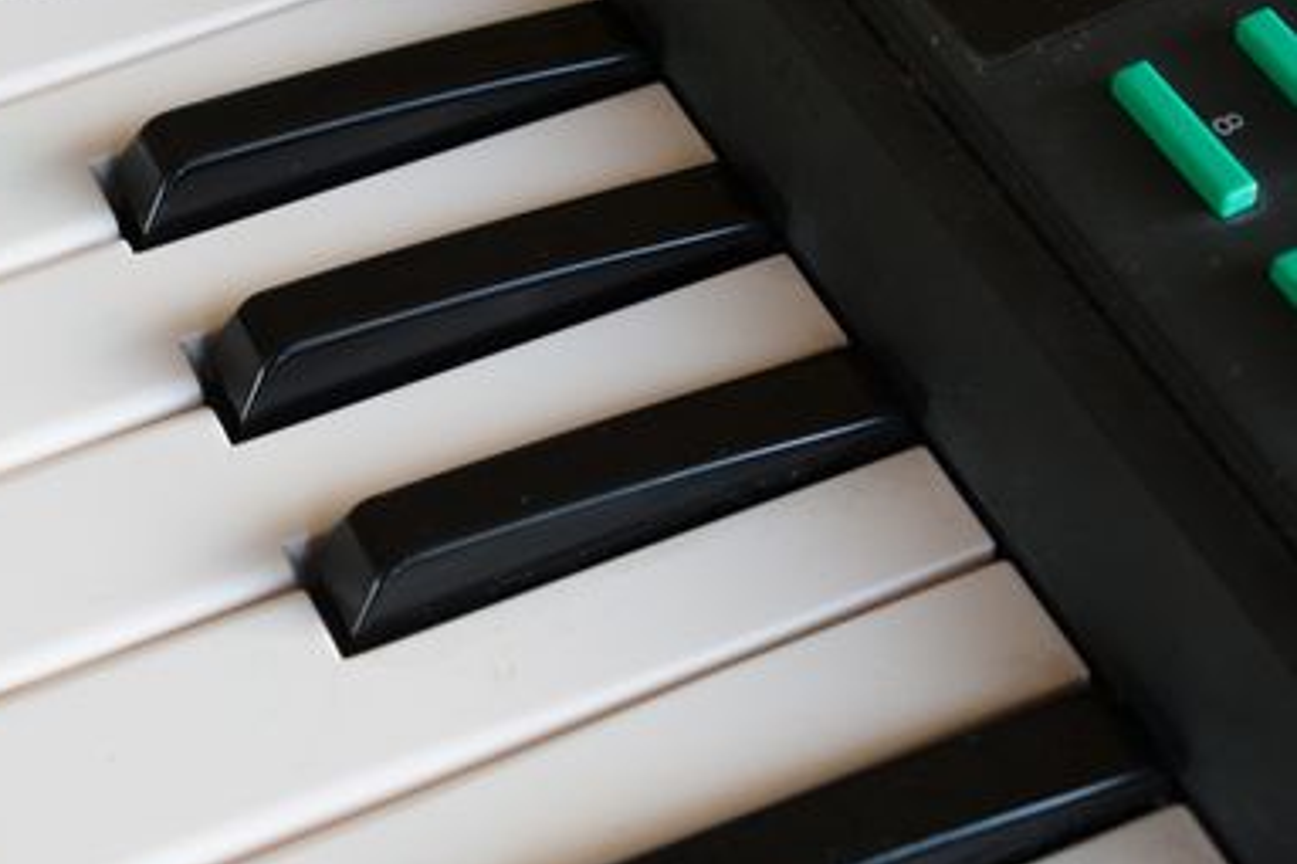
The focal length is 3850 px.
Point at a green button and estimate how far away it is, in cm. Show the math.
Pixel: (1186, 140)
Edges: (1122, 72), (1247, 208)
Size in the image = √((1247 - 1122)² + (208 - 72)²) = 185 px
Real size ≈ 1.3 cm
Distance = focal length · real size / size in the image = 3850 · 1.3 / 185 = 27.1 cm
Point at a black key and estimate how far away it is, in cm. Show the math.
Pixel: (590, 496)
Edges: (313, 591), (882, 394)
Size in the image = √((882 - 313)² + (591 - 394)²) = 602 px
Real size ≈ 4.5 cm
Distance = focal length · real size / size in the image = 3850 · 4.5 / 602 = 28.8 cm
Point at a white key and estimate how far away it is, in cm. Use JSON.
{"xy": [252, 496], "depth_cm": 29.2}
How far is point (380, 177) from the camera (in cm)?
31.2
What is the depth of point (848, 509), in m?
0.292
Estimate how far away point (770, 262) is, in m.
0.307
